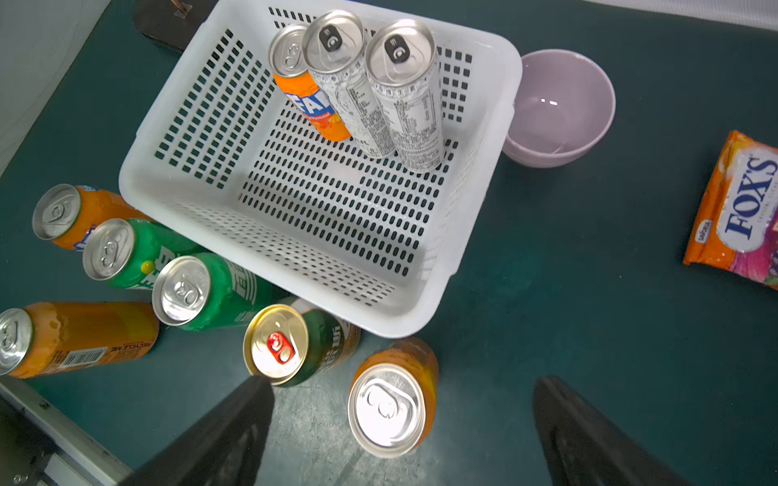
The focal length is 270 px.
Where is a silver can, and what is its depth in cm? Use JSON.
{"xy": [401, 53], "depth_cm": 20.7}
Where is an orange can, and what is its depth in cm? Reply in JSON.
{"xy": [74, 208], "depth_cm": 27.0}
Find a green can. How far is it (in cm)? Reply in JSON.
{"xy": [131, 247], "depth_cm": 25.3}
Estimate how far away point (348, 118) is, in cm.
27.4
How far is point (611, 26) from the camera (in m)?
0.357
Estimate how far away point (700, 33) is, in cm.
33.6
